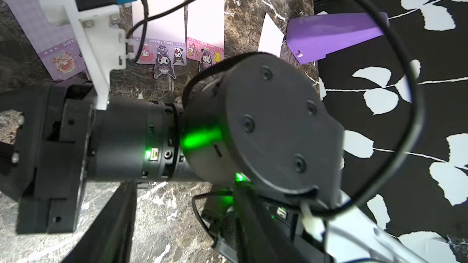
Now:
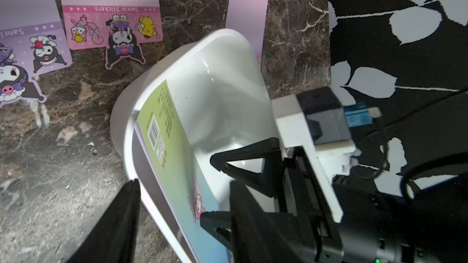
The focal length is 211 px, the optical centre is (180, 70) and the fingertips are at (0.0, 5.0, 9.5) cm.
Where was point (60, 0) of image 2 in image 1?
[186, 34]
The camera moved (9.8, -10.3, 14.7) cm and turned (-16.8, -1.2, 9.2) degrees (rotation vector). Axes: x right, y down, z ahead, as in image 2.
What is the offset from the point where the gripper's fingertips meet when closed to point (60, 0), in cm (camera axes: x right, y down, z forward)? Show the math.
In image 1: (186, 34)
Lens distortion: small
Without the rotation = (186, 34) rotated by (16.8, 1.2, -9.2) degrees = (180, -36)
Disparity in x = 180 - 60 = 120 px
Pixels from centre = 180 - 180 = 0 px
Depth = (focal length × move right - pixels from centre × move ahead) / disparity = (211 × 9.8 - 0 × 14.7) / 120 = (2067.8 - 0) / 120 = 2067.8 / 120 = 17.2 cm
Right of the camera ≈ -9.8 cm
Down from the camera ≈ -5.4 cm
Offset = (right, down, depth) - fingertips = (-9.8, -5.4, 17.2) - (0.0, 5.0, 9.5) = (-9.8, -10.4, 7.7) cm
Between the fingers? no
